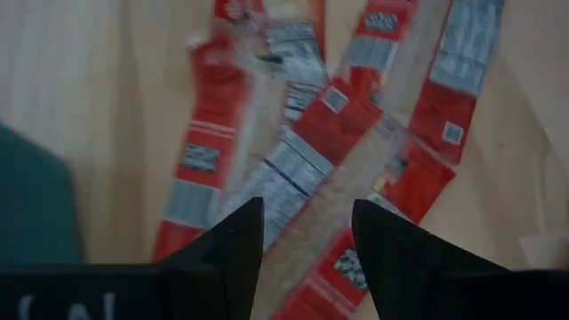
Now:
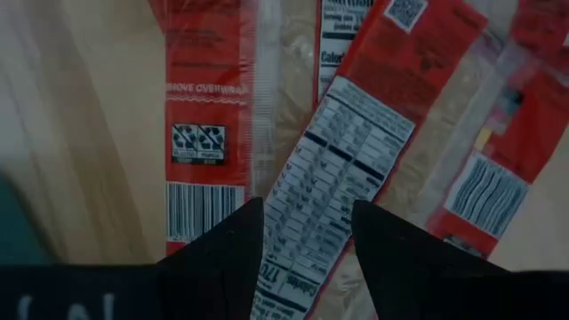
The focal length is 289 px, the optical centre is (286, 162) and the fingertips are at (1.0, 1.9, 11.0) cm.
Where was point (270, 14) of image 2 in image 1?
[259, 91]
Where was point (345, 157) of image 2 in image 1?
[286, 178]
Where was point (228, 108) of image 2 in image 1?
[223, 139]
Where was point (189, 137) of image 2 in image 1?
[196, 152]
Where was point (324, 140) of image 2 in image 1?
[275, 165]
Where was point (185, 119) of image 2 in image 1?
[195, 142]
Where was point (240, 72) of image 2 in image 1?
[234, 120]
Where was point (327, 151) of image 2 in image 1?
[275, 172]
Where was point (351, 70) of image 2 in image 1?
[299, 128]
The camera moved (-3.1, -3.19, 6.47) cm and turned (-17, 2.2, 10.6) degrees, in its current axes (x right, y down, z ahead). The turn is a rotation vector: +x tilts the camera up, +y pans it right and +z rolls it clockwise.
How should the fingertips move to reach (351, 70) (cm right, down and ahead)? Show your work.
In image 1: (299, 128)
Lens distortion: small
Without the rotation = (299, 128) rotated by (17, -2.2, -10.6) degrees = (273, 35)
Disparity in x = 273 − 351 = -78 px
Pixels from centre = 273 − 286 = -13 px
Depth = (focal length × move right − pixels from centre × move ahead) ÷ disparity = (289 × (-3.1) − (-13) × 6.47) ÷ (-78) = (-895.9 − (-84.11)) ÷ (-78) = -811.79 ÷ (-78) = 10.4 cm
Right of the camera = (x − centre x) × depth ÷ focal length = (351 − 286) × 10.4 ÷ 289 = 2.3 cm
Down from the camera = (y − centre y) × depth ÷ focal length = (70 − 162) × 10.4 ÷ 289 = -3.3 cm
Offset = (right, down, depth) − fingertips = (2.3, -3.3, 10.4) − (1.0, 1.9, 11.0) = (1.3, -5.2, -0.6) cm
Between the fingers? no
